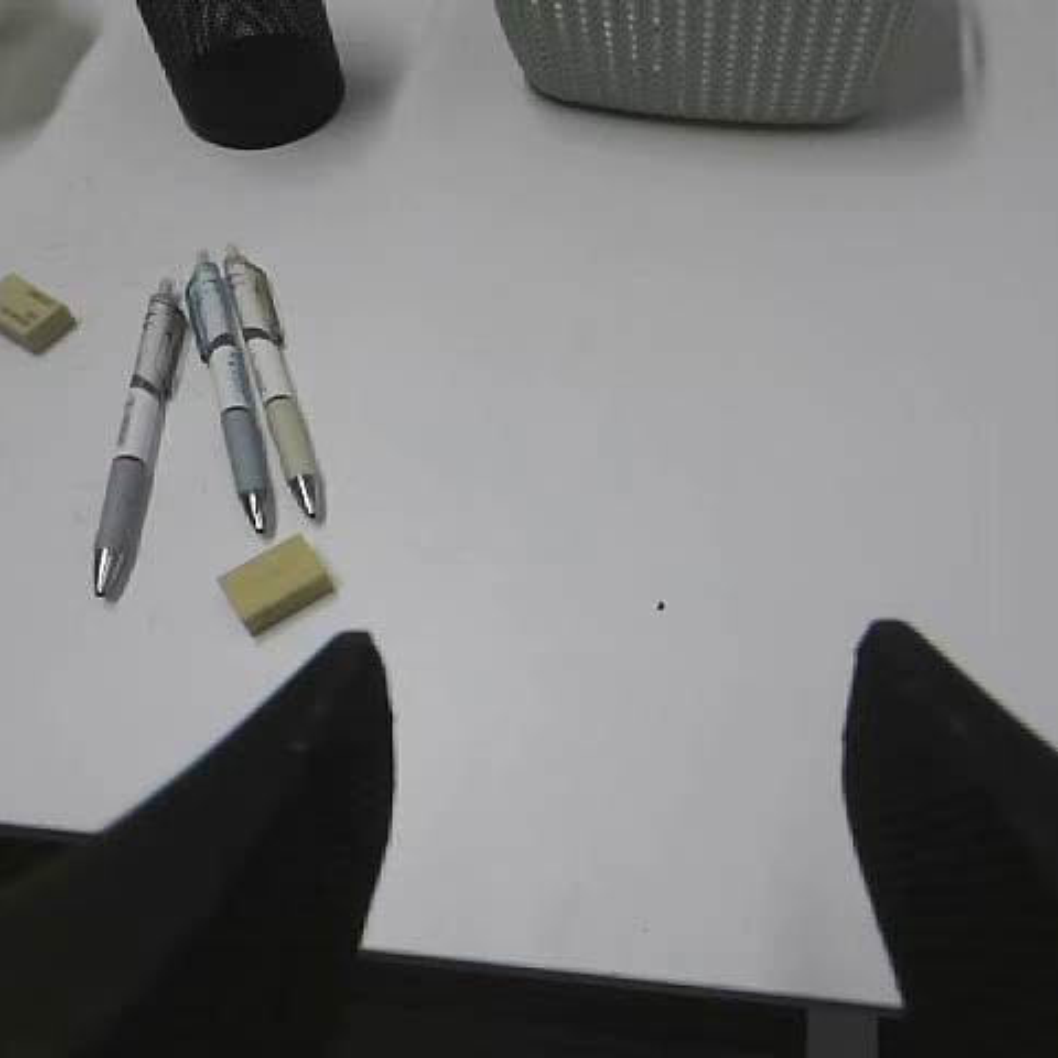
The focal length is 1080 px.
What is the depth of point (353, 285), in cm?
43.1
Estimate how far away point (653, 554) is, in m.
0.36
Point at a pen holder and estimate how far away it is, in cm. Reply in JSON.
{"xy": [247, 67], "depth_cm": 44.9}
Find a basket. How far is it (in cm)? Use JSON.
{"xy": [699, 54], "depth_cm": 45.0}
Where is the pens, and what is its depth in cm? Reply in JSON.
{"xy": [232, 406], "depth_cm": 39.0}
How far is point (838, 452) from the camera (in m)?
0.38
